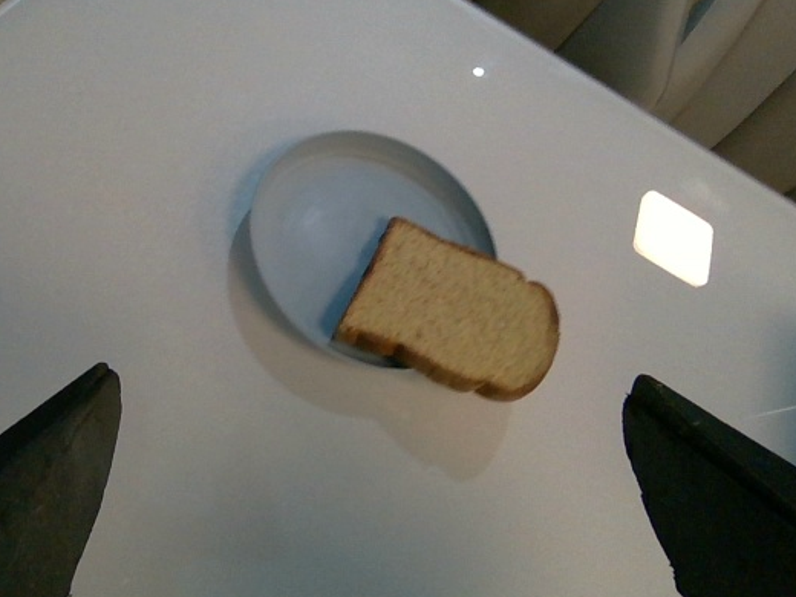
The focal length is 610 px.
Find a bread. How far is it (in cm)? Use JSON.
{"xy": [452, 326], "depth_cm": 42.0}
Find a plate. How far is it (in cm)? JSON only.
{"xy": [314, 213], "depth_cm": 47.1}
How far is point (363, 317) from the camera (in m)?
0.42
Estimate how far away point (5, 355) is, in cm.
36.3
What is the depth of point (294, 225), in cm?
46.1
